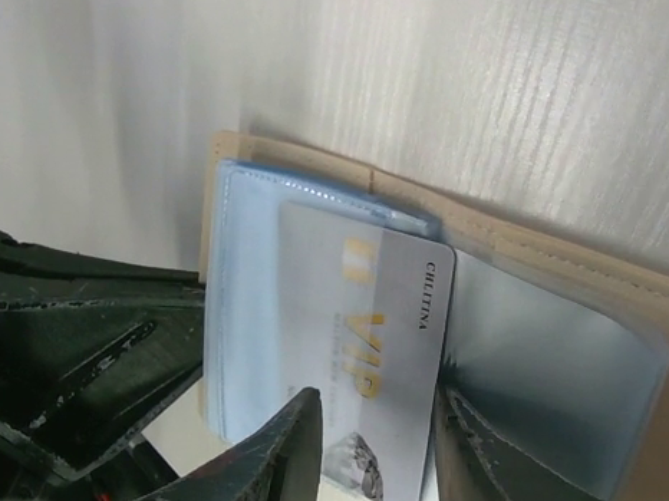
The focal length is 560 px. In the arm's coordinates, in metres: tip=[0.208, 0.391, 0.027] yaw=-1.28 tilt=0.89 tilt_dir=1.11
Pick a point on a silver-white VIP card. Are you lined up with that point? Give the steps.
Silver-white VIP card: at (379, 359)
Where the gripper would land if lowered vertically: (388, 394)
Gap right in the picture ≈ -0.003 m
Gap up in the picture ≈ 0.009 m
Picture right, in the arm's axes = (cos(yaw), sin(yaw)) = (cos(-1.28), sin(-1.28)) = (0.287, -0.958)
Picture up, in the arm's axes = (-sin(yaw), cos(yaw)) = (0.958, 0.287)
Move = gap right · picture right + gap up · picture up = -0.003 · (0.287, -0.958) + 0.009 · (0.958, 0.287) = (0.008, 0.005) m
New position = tip + move = (0.208, 0.391) + (0.008, 0.005) = (0.216, 0.396) m
Distance to move = √(0.008² + 0.005²) = 0.009 m
Lined up (within 0.02 m)? 0.009 < 0.02, so yes
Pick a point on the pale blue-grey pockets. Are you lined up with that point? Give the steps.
Pale blue-grey pockets: at (551, 368)
Where the gripper would land if lowered vertically: (388, 394)
Gap right in the picture ≈ 0.040 m
Gap up in the picture ≈ 0.016 m
Picture right, in the arm's axes = (cos(yaw), sin(yaw)) = (cos(-1.28), sin(-1.28)) = (0.287, -0.958)
Picture up, in the arm's axes = (-sin(yaw), cos(yaw)) = (0.958, 0.287)
Move = gap right · picture right + gap up · picture up = 0.040 · (0.287, -0.958) + 0.016 · (0.958, 0.287) = (0.027, -0.034) m
New position = tip + move = (0.208, 0.391) + (0.027, -0.034) = (0.235, 0.357) m
Distance to move = √(0.027² + (-0.034)²) = 0.043 m
Lined up (within 0.02 m)? 0.043 ≥ 0.02, so no
